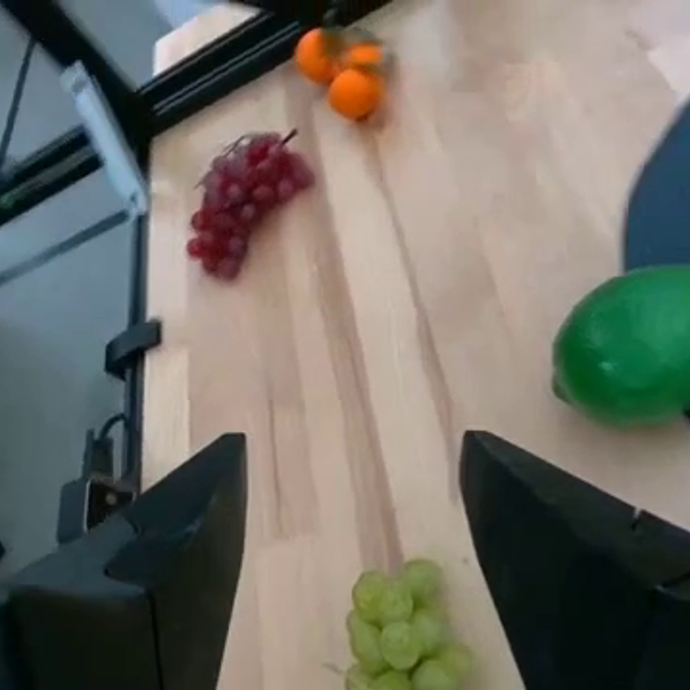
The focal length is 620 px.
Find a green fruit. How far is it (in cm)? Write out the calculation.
Location: (650, 337)
Edges: (648, 268), (648, 423)
Apparent span = 423 - 268 = 155 px
True span ≈ 7.1 cm
Depth = focal length · true span / apparent span = 620 · 7.1 / 155 = 28.4 cm
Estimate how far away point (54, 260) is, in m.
2.279
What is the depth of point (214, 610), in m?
0.080
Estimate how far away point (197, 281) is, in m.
0.527
